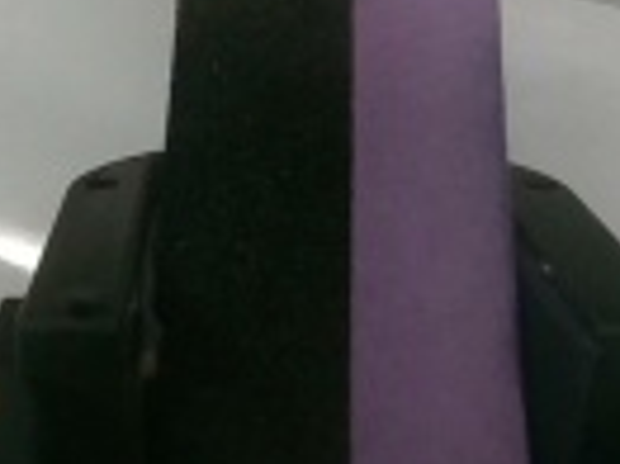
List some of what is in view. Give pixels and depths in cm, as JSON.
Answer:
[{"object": "eraser", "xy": [343, 239], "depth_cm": 8.8}]

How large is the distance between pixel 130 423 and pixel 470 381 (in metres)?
0.027

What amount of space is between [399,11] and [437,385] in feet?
0.118

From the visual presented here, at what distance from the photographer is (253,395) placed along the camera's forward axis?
0.082 meters

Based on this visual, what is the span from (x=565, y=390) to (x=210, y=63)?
0.042 meters

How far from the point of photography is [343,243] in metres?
0.088

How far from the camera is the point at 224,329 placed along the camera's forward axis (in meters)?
0.084

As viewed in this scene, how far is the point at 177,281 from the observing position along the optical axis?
8.6 centimetres

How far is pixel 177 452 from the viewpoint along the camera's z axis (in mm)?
79

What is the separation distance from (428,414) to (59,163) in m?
0.117

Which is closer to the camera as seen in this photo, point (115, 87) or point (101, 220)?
point (101, 220)

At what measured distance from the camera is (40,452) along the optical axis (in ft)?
0.222

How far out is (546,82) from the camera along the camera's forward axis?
0.194m

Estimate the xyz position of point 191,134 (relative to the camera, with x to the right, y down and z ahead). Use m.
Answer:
(-0.011, -0.009, 0.092)

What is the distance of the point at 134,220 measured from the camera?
0.089m

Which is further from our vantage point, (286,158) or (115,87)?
(115,87)

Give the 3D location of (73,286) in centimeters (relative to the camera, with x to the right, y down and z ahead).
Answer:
(-1.8, 0.4, 7.7)
